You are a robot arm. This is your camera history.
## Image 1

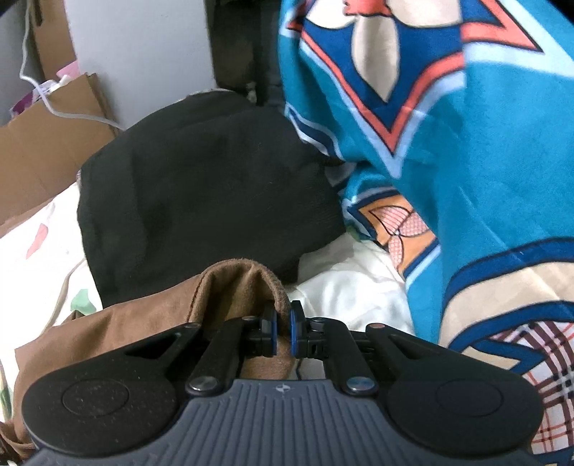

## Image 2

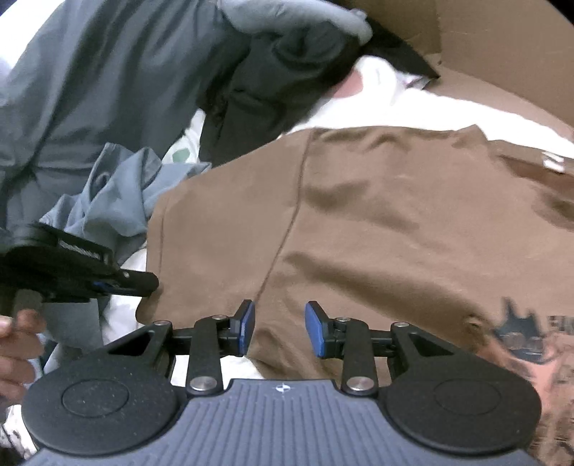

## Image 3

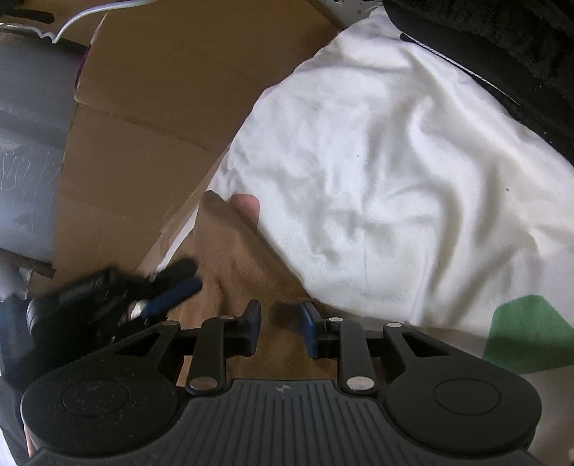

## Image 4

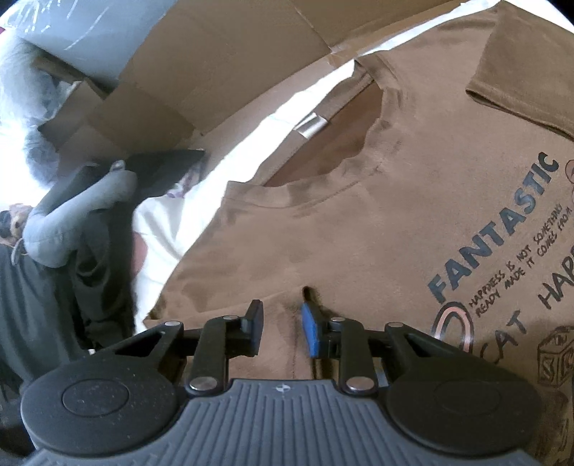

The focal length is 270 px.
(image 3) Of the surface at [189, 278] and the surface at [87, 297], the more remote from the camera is the surface at [189, 278].
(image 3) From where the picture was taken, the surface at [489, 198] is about 95 mm away.
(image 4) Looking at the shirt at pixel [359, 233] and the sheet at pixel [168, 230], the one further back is the sheet.
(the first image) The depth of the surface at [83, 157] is 398 mm.
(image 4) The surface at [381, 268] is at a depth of 153 mm.
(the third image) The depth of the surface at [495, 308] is 79 mm.
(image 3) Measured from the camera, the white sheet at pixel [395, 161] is 138 mm away.
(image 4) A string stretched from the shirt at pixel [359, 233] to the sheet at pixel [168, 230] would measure 258 mm.
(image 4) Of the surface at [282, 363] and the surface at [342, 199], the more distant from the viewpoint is the surface at [342, 199].
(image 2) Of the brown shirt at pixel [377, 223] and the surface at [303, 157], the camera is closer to the brown shirt at pixel [377, 223].
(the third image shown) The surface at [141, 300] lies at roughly 191 mm from the camera.
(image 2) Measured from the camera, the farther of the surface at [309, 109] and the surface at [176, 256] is the surface at [309, 109].
